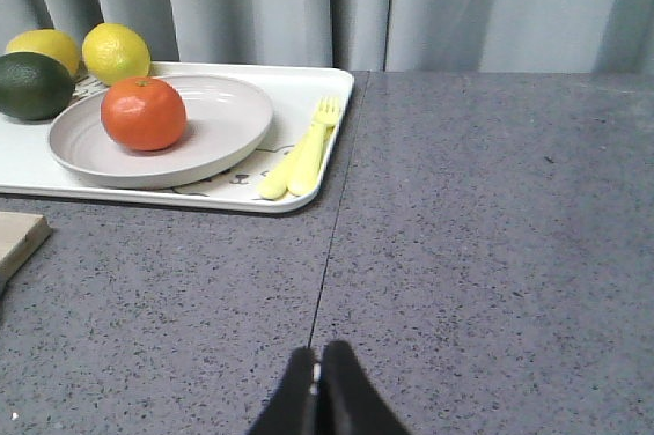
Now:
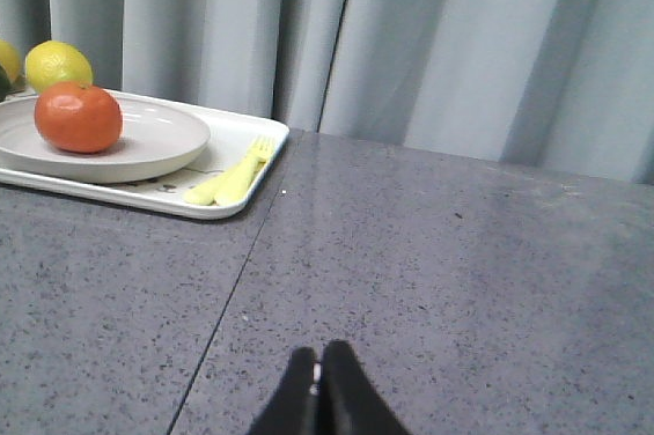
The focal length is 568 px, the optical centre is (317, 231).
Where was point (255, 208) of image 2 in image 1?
[329, 188]
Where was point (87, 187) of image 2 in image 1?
[165, 196]
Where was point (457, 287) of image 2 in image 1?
[554, 260]
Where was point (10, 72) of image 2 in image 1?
[71, 65]
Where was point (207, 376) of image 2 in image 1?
hidden
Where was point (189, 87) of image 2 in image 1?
[245, 43]
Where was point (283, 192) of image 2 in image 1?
[355, 161]
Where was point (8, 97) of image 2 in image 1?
[74, 93]
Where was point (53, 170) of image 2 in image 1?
[131, 183]
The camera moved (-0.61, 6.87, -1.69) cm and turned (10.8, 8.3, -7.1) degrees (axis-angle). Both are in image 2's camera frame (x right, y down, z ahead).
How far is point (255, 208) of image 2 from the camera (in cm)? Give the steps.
In image 1: (329, 188)
Lens distortion: small
Corrected for the turn = (329, 188) rotated by (-10.8, -8.3, 7.1) degrees = (245, 292)
Parallax in y = 292 − 208 = 84 px
Pixels from centre = 292 − 231 = 61 px
Depth = (focal length × move down − pixels from centre × move ahead) / parallax = (568 × 6.87 − 61 × (-1.69)) / 84 = (3902.16 − (-103.09)) / 84 = 4005.25 / 84 = 47.7 cm
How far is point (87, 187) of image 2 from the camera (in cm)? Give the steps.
In image 1: (165, 196)
Lens distortion: small
Corrected for the turn = (165, 196) rotated by (-10.8, -8.3, 7.1) degrees = (71, 279)
Parallax in y = 279 − 187 = 92 px
Pixels from centre = 279 − 231 = 48 px
Depth = (focal length × move down − pixels from centre × move ahead) / parallax = (568 × 6.87 − 48 × (-1.69)) / 92 = (3902.16 − (-81.12)) / 92 = 3983.28 / 92 = 43.3 cm
